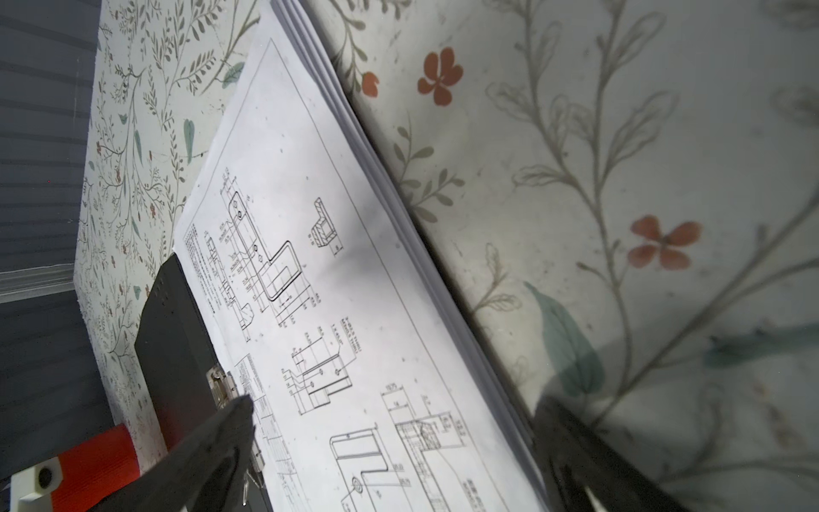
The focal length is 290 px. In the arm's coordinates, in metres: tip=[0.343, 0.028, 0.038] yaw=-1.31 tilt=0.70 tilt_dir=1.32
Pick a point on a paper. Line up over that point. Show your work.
Paper: at (379, 432)
Spot straight below the gripper: (428, 378)
Offset right in the image ≈ -0.025 m
Offset up in the image ≈ -0.035 m
Image right, in the arm's axes = (cos(yaw), sin(yaw)) = (cos(-1.31), sin(-1.31)) = (0.258, -0.966)
Image up, in the arm's axes = (-sin(yaw), cos(yaw)) = (0.966, 0.258)
Move = offset right × image right + offset up × image up = -0.025 × (0.258, -0.966) + (-0.035) × (0.966, 0.258) = (-0.040, 0.015) m
Goal = tip + move = (0.343, 0.028) + (-0.040, 0.015) = (0.303, 0.043) m
Distance to move = √((-0.040)² + 0.015²) = 0.043 m
Lined up already (within 0.02 m)? 0.043 ≥ 0.02, so no
